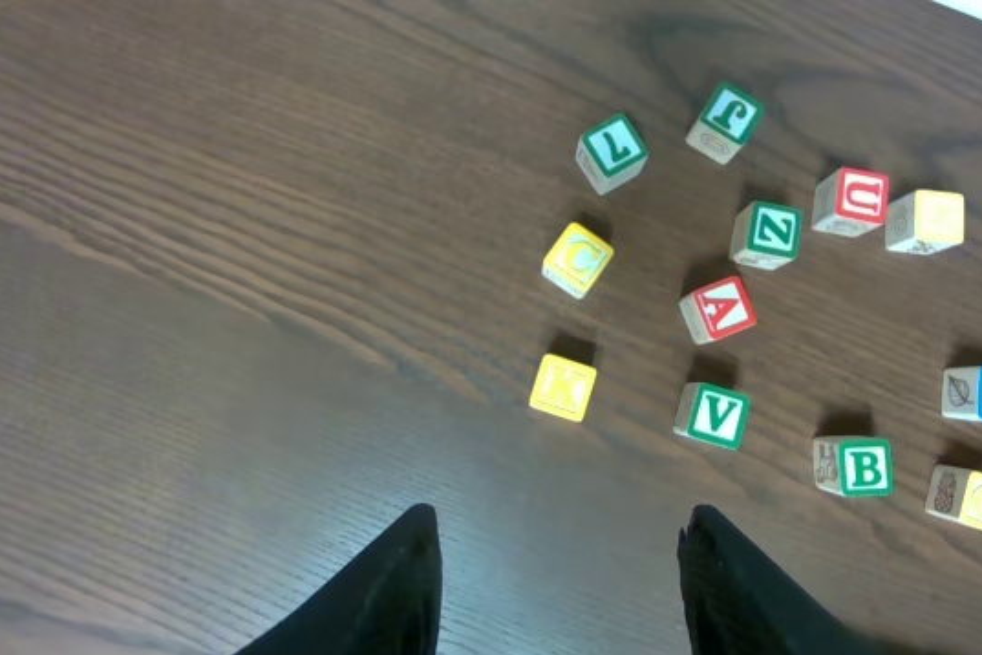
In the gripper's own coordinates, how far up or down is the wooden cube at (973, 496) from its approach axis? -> 155 millimetres down
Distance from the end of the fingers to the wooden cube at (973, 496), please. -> 335 millimetres
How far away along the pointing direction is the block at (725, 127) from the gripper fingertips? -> 290 millimetres
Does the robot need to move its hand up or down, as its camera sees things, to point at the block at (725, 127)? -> Up
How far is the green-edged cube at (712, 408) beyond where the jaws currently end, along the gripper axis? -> 202 millimetres
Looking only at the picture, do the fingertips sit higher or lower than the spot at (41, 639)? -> Higher
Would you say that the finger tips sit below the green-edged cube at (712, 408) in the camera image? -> Yes
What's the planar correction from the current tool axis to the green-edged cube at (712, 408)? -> 85 millimetres right; 109 millimetres down
